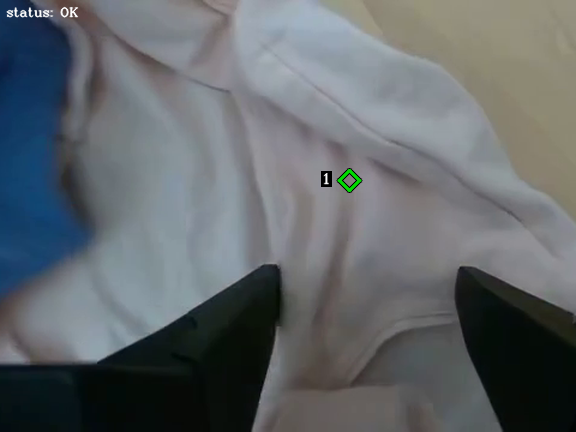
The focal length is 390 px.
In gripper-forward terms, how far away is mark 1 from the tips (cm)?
Close to 1.2 cm.
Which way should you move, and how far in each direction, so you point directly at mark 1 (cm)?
Adjust 0.6 cm left and 2.6 cm up.
